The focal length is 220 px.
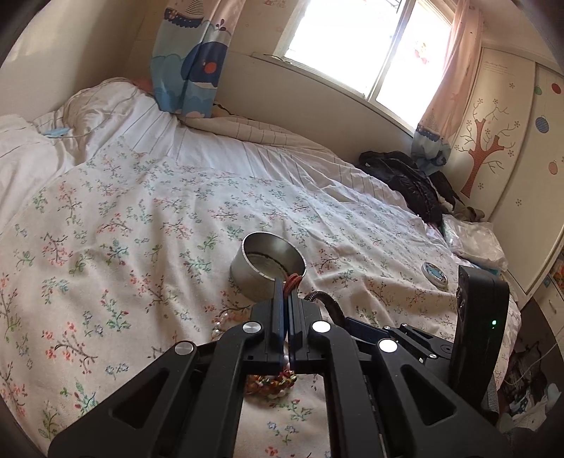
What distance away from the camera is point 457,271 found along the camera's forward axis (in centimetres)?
59.5

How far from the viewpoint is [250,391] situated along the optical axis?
0.549 ft

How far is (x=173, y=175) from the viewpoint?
48.1 centimetres

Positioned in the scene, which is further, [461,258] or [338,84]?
[338,84]

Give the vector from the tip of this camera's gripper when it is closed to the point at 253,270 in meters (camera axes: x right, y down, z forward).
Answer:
(-0.033, 0.016, 0.131)

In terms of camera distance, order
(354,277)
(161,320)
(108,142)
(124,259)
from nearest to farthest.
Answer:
(161,320), (124,259), (354,277), (108,142)

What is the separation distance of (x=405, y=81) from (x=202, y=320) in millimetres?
1744

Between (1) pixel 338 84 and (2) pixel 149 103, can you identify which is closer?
(2) pixel 149 103

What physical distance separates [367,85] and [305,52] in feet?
1.57

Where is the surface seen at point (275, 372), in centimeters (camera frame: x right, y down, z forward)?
(-0.2, 5.2, 6.7)

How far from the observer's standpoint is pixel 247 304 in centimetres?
27.3

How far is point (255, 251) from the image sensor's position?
0.34m

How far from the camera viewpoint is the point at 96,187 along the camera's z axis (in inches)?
11.92

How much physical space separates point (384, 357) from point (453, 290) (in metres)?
0.64

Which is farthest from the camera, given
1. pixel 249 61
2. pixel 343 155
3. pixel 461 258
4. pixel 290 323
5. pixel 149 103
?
pixel 343 155

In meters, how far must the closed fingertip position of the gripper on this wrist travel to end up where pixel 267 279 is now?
0.13

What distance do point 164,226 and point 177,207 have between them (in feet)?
0.25

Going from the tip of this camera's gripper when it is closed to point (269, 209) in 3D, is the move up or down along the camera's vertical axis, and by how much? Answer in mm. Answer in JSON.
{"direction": "up", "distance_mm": 81}

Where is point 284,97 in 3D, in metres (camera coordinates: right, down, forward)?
(0.022, -0.690, 0.991)

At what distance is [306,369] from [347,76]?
5.065ft

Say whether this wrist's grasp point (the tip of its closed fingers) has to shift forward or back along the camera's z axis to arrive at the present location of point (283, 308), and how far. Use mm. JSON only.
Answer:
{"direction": "back", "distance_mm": 32}

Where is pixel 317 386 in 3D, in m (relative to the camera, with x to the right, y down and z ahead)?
(0.043, 0.179, 0.197)

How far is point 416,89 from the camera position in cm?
110.8

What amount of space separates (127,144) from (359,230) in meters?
0.68

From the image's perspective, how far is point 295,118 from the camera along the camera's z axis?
1066mm

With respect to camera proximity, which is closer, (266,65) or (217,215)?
(217,215)

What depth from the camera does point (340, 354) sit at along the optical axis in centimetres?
6.2
